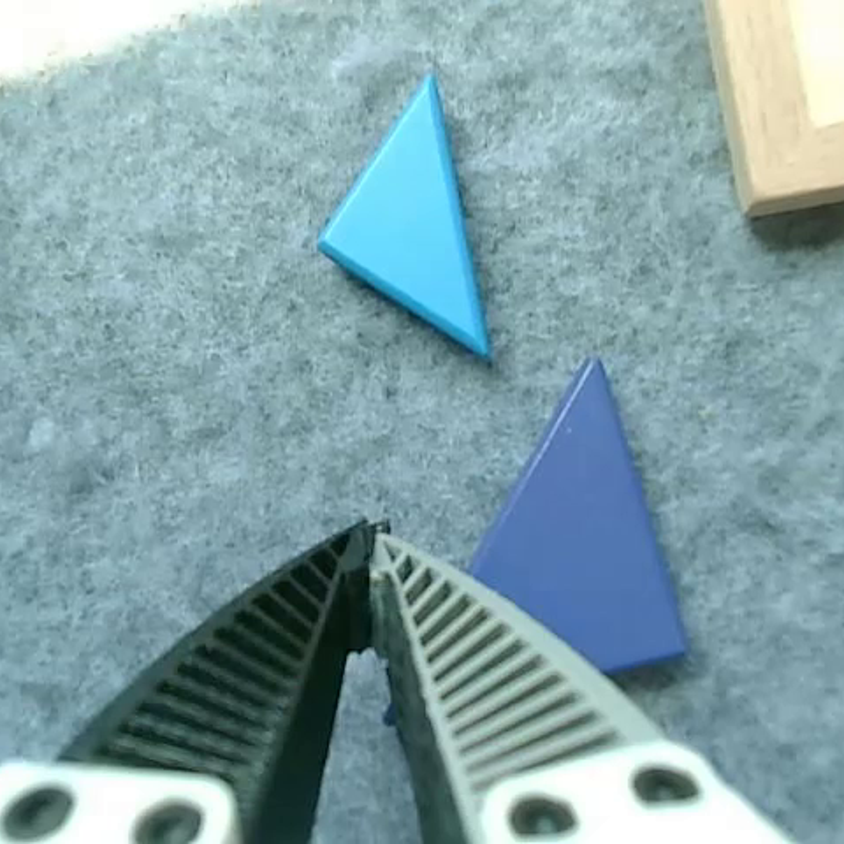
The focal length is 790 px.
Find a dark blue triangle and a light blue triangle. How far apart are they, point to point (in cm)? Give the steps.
Dark blue triangle: pixel (584, 530), depth ≈ 11.9 cm
Light blue triangle: pixel (408, 218), depth ≈ 12.8 cm
Offset across the image ≈ 5.6 cm
Depth offset = 12.8 − 11.9 = 0.9 cm
Straight-line distance = √(offset across the image² + depth offset²) = √(5.6² + 0.9²) = 5.7 cm
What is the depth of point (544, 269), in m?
0.133
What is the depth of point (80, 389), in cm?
14.8
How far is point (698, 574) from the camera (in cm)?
12.5
